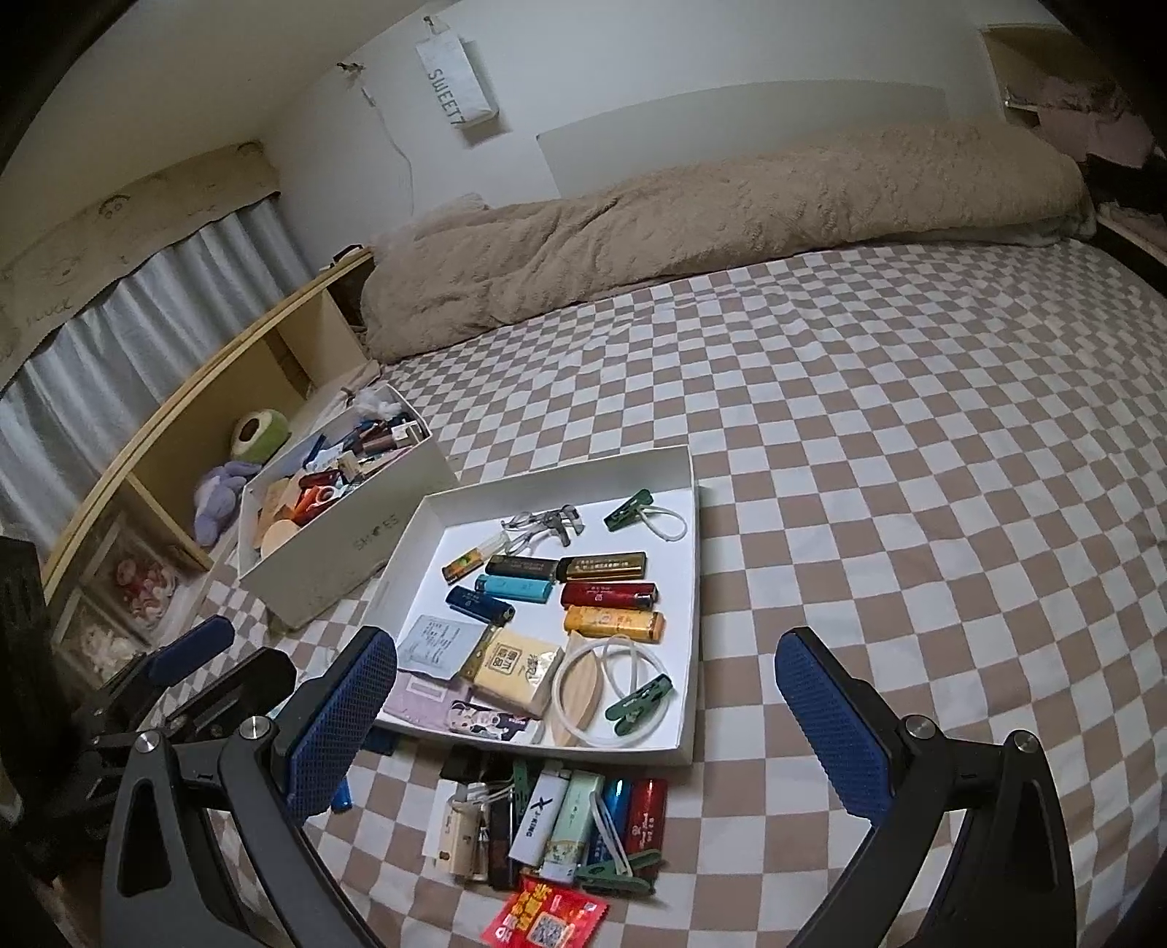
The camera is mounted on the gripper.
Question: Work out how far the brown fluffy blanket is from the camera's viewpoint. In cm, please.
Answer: 92.2 centimeters

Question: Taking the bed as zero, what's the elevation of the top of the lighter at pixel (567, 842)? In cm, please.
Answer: 2.0 centimeters

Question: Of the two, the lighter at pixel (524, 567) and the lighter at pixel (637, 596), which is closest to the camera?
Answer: The lighter at pixel (637, 596)

